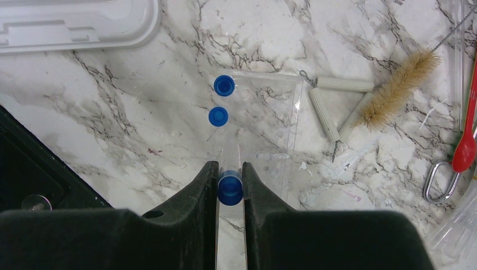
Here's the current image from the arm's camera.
The white lid seen at <44, 25> sits 0.217 m from the camera.
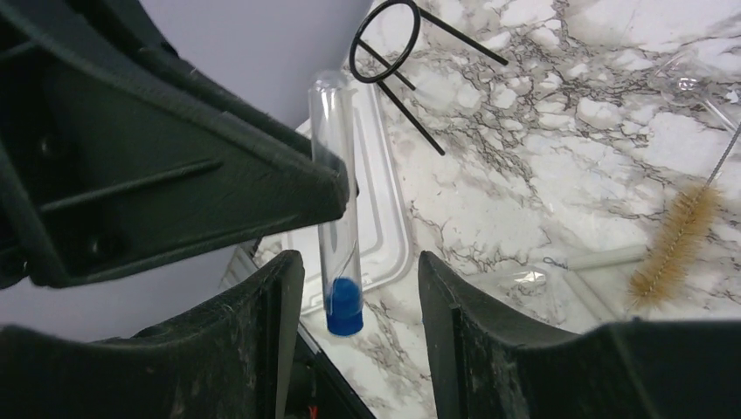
The blue cap seen at <346, 303> sits 0.123 m from the camera.
